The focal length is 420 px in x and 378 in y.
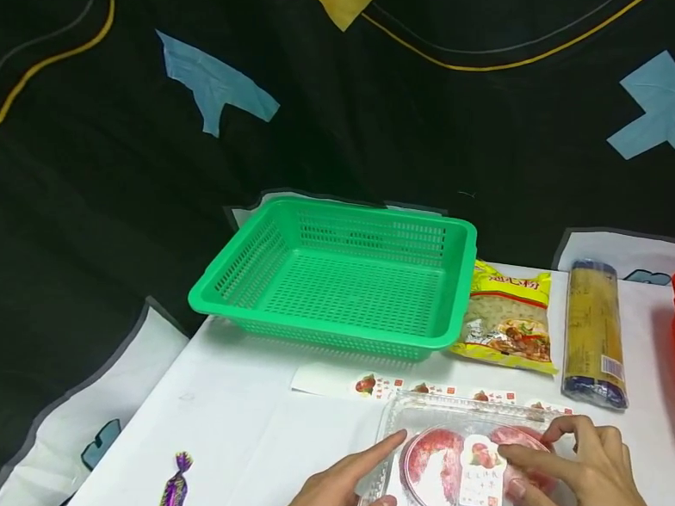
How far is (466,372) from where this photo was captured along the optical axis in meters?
0.547

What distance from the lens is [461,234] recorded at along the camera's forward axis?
62.5 cm

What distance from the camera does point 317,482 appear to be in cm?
36.7

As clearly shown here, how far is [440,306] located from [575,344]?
202mm

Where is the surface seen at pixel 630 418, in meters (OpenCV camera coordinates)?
(0.365, 0.234, 0.465)

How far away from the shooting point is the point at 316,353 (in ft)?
1.969

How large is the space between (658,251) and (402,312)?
42.1cm

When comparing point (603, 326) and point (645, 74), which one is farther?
point (603, 326)

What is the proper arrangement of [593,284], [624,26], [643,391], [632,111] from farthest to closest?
1. [593,284]
2. [643,391]
3. [632,111]
4. [624,26]

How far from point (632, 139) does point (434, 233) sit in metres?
0.317

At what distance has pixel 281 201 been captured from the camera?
70.8 cm

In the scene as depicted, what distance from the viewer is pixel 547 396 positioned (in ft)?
1.647

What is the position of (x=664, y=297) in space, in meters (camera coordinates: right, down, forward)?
(0.523, 0.080, 0.586)

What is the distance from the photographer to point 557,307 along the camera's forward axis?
23.95 inches

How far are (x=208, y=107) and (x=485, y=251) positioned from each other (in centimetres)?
47.1

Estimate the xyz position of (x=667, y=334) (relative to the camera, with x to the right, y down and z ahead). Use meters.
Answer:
(0.486, 0.137, 0.539)

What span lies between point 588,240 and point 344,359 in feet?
1.425

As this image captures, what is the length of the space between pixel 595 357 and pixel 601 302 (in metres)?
0.115

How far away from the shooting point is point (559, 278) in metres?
0.663

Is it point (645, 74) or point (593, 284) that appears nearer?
point (645, 74)

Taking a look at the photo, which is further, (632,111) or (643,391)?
(643,391)

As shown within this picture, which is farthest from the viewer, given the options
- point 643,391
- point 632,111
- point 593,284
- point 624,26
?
point 593,284

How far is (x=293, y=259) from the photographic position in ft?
2.454
